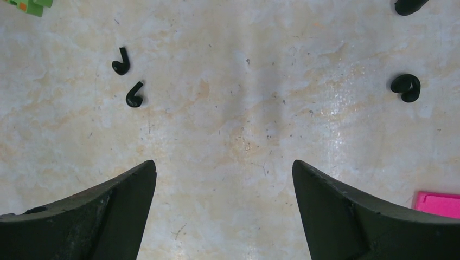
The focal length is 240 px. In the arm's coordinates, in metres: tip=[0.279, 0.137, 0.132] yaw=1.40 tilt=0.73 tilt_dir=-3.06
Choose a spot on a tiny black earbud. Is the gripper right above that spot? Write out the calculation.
Tiny black earbud: at (120, 67)
Going straight down, the gripper lands at: (248, 133)
Offset right in the image ~ -0.144 m
Offset up in the image ~ 0.073 m
Image right, in the arm's axes = (cos(yaw), sin(yaw)) = (cos(1.40), sin(1.40)) = (0.170, 0.985)
Image up, in the arm's axes = (-sin(yaw), cos(yaw)) = (-0.985, 0.170)
Move = offset right * image right + offset up * image up = -0.144 * (0.170, 0.985) + 0.073 * (-0.985, 0.170) = (-0.096, -0.129) m
New position = tip + move = (0.279, 0.137) + (-0.096, -0.129) = (0.183, 0.008) m
Length of the move = sqrt((-0.096)**2 + (-0.129)**2) = 0.161 m
Lined up (within 0.02 m)? 0.161 >= 0.02, so no
